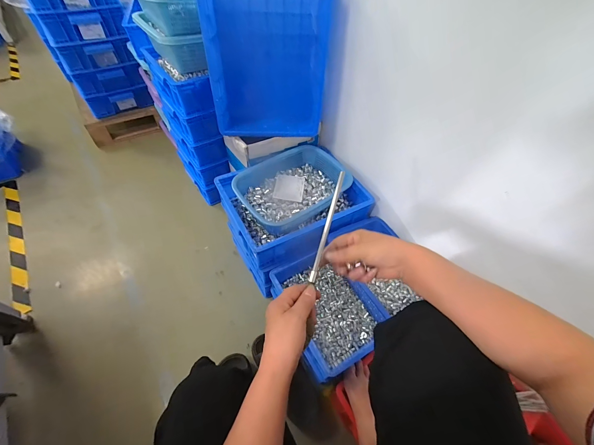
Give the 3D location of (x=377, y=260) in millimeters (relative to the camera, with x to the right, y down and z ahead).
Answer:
(117, 56, 385)

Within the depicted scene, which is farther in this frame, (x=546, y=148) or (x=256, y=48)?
(x=256, y=48)

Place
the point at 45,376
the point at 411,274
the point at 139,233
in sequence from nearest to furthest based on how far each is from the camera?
the point at 411,274 → the point at 45,376 → the point at 139,233

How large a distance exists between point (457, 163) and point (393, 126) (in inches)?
7.91

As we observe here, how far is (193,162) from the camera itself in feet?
3.381

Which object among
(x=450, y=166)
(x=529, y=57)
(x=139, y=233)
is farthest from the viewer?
(x=139, y=233)

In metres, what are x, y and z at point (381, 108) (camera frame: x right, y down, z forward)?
(0.233, -0.315, 0.728)

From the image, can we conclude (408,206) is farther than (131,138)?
No

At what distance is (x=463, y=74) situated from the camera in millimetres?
528

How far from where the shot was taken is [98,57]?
3.824 ft

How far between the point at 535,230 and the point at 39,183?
175.0cm

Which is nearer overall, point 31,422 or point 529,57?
point 529,57

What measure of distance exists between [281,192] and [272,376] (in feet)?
1.957

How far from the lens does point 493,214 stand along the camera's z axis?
577mm

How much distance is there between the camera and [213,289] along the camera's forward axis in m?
0.925

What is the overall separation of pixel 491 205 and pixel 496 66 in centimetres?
27.2

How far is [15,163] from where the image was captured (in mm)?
1225

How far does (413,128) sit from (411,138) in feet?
0.087

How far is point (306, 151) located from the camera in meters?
0.919

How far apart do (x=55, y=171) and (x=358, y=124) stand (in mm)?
1385

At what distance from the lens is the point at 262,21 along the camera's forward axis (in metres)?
0.739

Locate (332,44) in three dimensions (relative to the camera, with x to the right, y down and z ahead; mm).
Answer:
(98, -497, 736)

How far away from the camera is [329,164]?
35.84 inches
